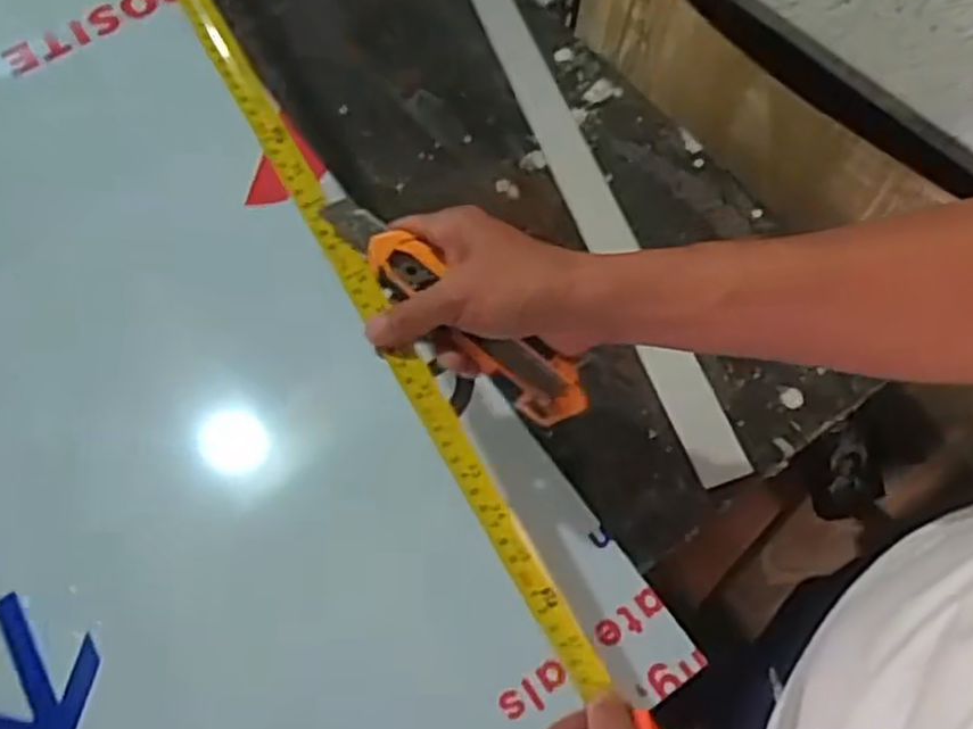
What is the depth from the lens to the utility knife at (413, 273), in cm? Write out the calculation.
Edges: (322, 210), (573, 418)
True size parallel to the image plane ≈ 18.0 cm
Size in the image = √((573 − 322)² + (418 − 210)²) = 326 px
Focal length ≈ 840 px
Distance = focal length × true size ÷ size in the image = 840 × 18.0 ÷ 326 = 46.4 cm
